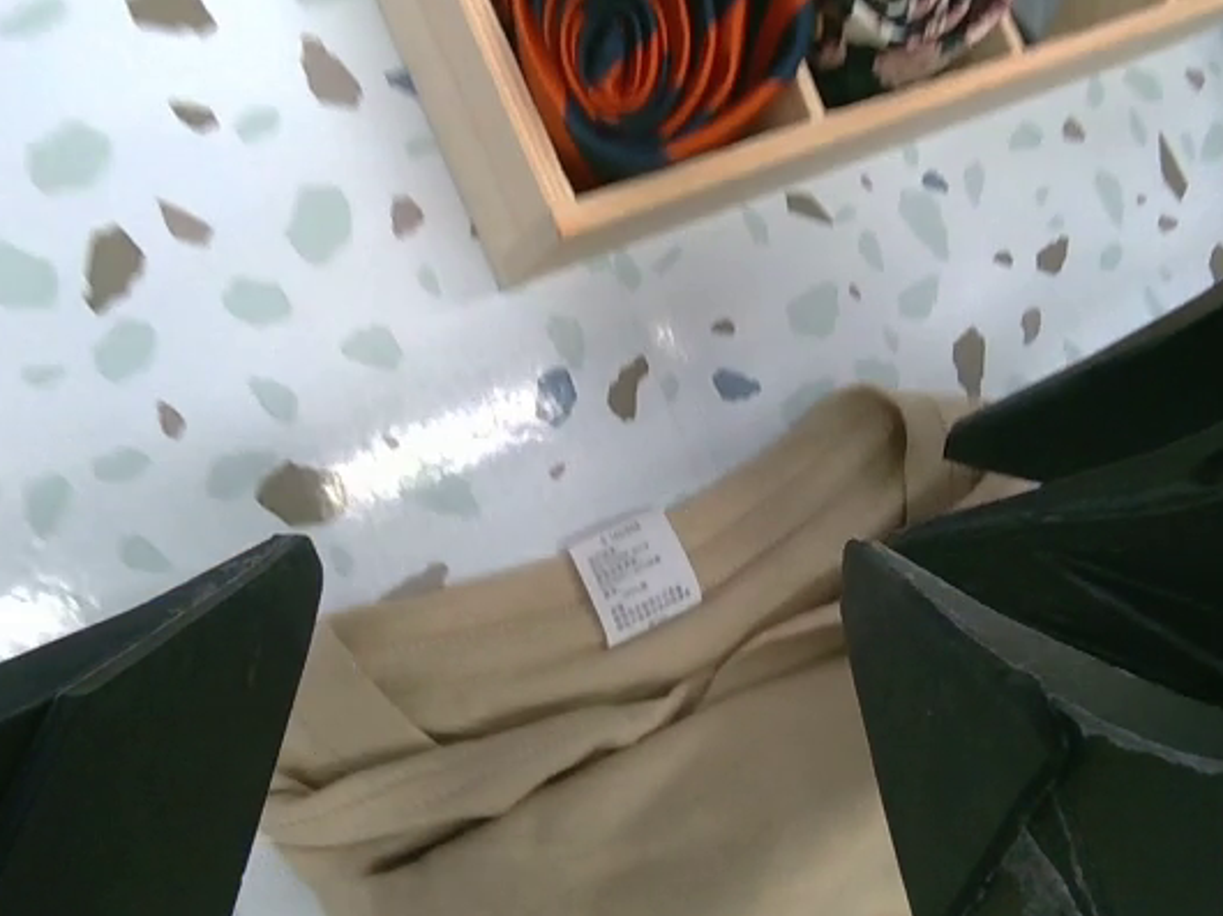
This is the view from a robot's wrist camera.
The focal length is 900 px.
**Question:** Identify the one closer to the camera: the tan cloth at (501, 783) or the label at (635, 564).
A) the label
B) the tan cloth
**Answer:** B) the tan cloth

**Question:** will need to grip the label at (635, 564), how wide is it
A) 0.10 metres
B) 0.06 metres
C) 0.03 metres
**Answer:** C) 0.03 metres

